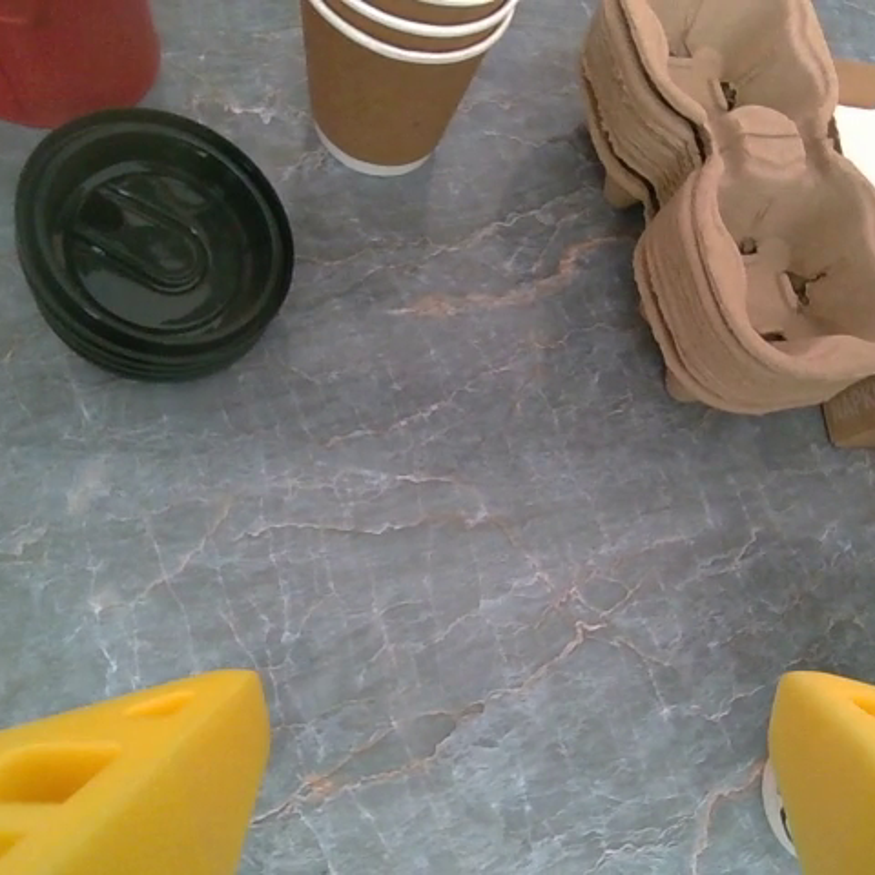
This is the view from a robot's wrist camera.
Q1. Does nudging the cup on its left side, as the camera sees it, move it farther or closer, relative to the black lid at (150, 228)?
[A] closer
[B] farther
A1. B

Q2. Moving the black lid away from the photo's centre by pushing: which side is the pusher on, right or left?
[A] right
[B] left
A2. A

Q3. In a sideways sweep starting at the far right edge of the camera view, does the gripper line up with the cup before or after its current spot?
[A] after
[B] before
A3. A

